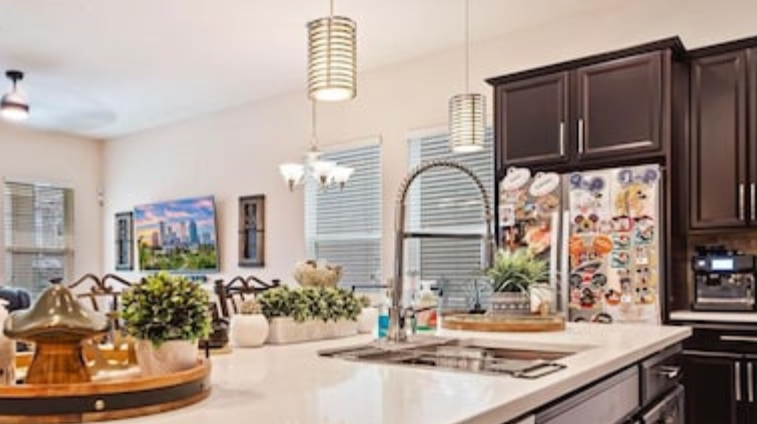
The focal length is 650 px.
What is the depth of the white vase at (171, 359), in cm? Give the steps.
Opposite edges: (136, 357), (201, 357)
Real size ≈ 11.4 cm
Size in pixels = 201 - 136 = 65 px
Distance = focal length · real size / size in pixels = 650 · 11.4 / 65 = 114.0 cm
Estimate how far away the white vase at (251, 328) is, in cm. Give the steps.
Opposite edges: (228, 330), (269, 330)
Real size ≈ 11.7 cm
Size in pixels = 269 - 228 = 41 px
Distance = focal length · real size / size in pixels = 650 · 11.7 / 41 = 185.5 cm
